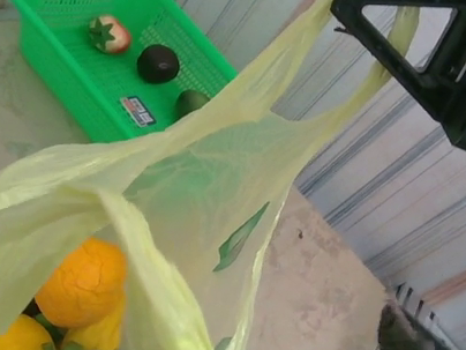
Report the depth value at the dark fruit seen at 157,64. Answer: Around 26.9 in.
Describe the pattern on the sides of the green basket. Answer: The basket's sides have a grid-like pattern of small openings.
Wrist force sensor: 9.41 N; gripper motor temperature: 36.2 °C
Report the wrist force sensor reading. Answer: 9.41 N
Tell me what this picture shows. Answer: A thin, pale yellow plastic bag is open in front of the camera, with orange and yellow produce at the lower left and a green basket holding a few more items behind it.
